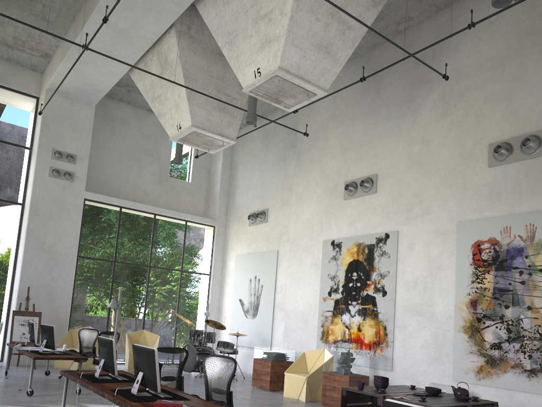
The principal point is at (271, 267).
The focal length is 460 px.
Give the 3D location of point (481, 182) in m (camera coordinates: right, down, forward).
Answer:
(3.98, -1.62, 8.76)

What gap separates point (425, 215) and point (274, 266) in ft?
18.4

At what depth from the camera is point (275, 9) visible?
7.74m

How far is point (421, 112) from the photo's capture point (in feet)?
33.1

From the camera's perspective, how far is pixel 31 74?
13.8m

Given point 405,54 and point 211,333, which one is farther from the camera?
point 211,333

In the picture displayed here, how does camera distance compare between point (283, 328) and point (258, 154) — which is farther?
point (258, 154)

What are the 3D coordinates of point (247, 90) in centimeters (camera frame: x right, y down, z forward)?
(-43, -332, 872)

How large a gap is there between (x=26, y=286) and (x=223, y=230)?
664cm

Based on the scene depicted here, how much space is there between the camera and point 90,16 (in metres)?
9.91

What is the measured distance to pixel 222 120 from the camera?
1074 cm

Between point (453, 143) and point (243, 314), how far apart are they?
8.46 metres

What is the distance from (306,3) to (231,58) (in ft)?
6.34

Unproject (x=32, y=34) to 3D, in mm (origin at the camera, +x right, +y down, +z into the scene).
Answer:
(-6170, -6035, 12029)

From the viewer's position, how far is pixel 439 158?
9.56 m

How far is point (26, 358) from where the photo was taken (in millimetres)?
12699

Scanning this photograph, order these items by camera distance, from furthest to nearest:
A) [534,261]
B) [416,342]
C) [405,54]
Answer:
[405,54] > [416,342] > [534,261]

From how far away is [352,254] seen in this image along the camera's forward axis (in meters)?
11.1

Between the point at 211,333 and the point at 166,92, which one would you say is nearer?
the point at 166,92

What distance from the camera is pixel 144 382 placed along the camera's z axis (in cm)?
532

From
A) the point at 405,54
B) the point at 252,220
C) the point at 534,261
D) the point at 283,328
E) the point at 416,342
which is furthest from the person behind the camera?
the point at 252,220

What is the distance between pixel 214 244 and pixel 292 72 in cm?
910

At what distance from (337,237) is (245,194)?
5503 mm
